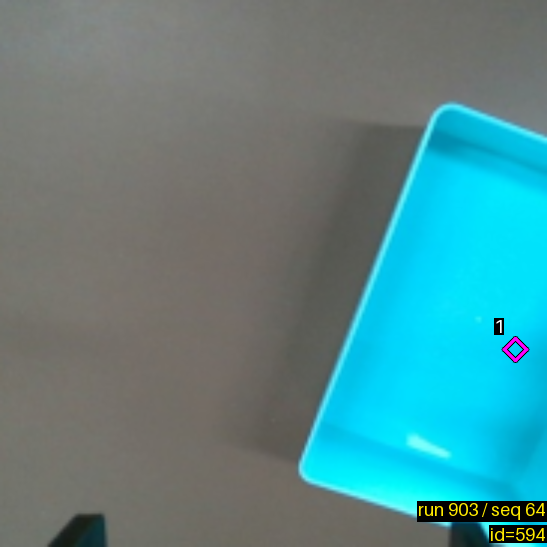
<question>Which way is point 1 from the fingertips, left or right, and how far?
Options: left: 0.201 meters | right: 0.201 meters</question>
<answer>right: 0.201 meters</answer>
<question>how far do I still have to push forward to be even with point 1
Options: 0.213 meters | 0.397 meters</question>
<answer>0.397 meters</answer>
